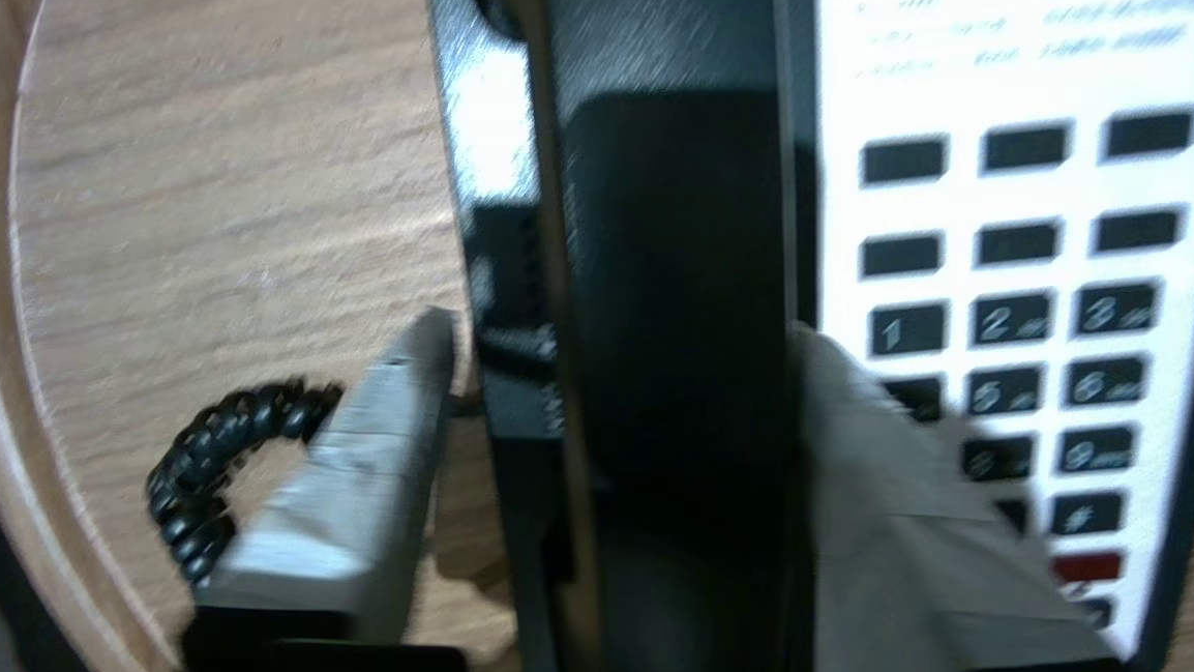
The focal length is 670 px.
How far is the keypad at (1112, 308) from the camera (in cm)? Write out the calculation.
True span: about 1.4 cm
Edge pixels: (1076, 311), (1155, 306)
Apparent span = sqrt((1155 - 1076)^2 + (311 - 306)^2) = 79 px
Depth = focal length * true span / apparent span = 670 * 1.4 / 79 = 11.9 cm
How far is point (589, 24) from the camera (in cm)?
9.5
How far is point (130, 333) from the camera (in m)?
0.181
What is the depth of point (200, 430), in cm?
16.8
